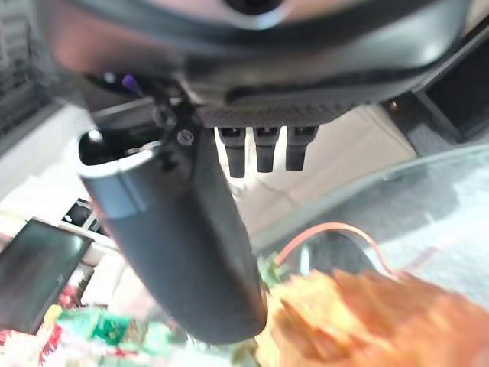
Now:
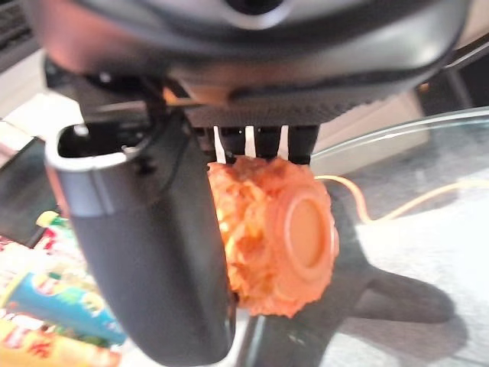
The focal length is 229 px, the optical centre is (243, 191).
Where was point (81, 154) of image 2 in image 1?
on the gripper
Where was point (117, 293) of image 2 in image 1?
on the gripper
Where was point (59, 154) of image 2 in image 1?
on the gripper
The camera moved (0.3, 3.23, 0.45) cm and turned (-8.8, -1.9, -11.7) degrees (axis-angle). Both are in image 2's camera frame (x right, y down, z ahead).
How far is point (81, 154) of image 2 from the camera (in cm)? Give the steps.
Same point in image 1: it moves with the camera, so can't triangulate
Depth by eye ≈ 5.1 cm
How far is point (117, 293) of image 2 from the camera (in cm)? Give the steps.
Same point in image 1: it moves with the camera, so can't triangulate
Depth by eye ≈ 6.1 cm
